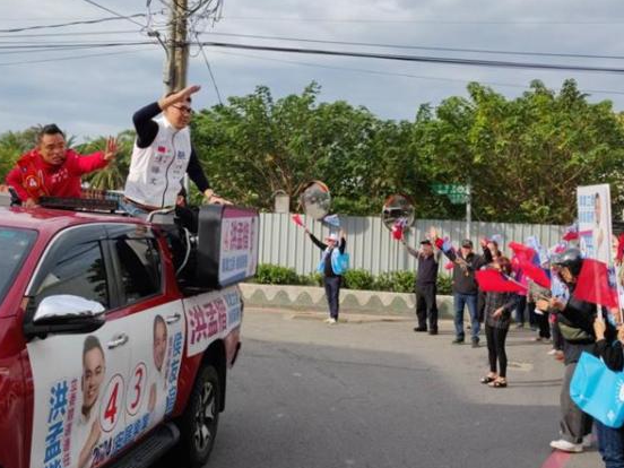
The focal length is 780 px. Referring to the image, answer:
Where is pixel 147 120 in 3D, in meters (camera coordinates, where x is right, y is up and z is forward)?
(-1.26, 0.87, 5.92)

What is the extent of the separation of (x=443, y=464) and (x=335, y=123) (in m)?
13.5

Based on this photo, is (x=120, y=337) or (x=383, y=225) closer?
(x=120, y=337)

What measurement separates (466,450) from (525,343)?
23.9 feet

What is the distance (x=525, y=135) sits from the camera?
1869 cm

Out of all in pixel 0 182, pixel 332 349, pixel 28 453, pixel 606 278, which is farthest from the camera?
pixel 0 182

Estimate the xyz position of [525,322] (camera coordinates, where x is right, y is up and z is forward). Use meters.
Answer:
(4.39, -1.82, 16.16)

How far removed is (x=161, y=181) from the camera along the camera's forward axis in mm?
6212

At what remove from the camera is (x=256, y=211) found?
6.37 m

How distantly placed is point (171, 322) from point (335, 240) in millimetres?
10342

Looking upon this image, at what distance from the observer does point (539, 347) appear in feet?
42.6

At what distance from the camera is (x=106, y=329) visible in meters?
3.93

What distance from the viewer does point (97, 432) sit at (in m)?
3.83

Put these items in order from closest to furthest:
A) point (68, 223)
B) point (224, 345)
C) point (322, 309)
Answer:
point (68, 223) → point (224, 345) → point (322, 309)

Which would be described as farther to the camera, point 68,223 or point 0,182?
point 0,182

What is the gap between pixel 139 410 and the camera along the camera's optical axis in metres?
4.41

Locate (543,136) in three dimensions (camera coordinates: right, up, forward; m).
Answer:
(5.45, 2.31, 18.37)

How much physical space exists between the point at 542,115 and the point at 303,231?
663 centimetres

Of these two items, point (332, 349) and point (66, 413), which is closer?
point (66, 413)

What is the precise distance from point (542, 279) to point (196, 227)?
114 inches

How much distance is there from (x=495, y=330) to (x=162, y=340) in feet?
17.8

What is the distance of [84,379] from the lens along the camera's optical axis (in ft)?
11.9

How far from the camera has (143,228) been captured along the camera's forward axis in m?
4.95
